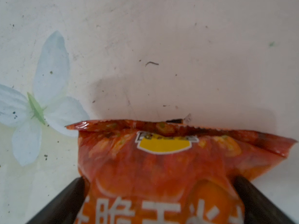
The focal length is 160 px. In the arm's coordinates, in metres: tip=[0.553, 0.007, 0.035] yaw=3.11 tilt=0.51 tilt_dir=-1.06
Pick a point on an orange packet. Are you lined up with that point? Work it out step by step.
Orange packet: pixel (165, 161)
Going straight down, the gripper lands at: (166, 169)
Offset right in the picture ≈ 0.009 m
Offset up in the picture ≈ 0.024 m
Picture right, in the arm's axes = (cos(yaw), sin(yaw)) = (cos(3.11), sin(3.11)) = (-1.000, 0.032)
Picture up, in the arm's axes = (-sin(yaw), cos(yaw)) = (-0.032, -1.000)
Move = offset right × picture right + offset up × picture up = 0.009 × (-1.000, 0.032) + 0.024 × (-0.032, -1.000) = (-0.010, -0.024) m
Goal = tip + move = (0.553, 0.007) + (-0.010, -0.024) = (0.543, -0.017) m
Length of the move = √((-0.010)² + (-0.024)²) = 0.026 m
Lined up (within 0.02 m)? 0.026 ≥ 0.02, so no
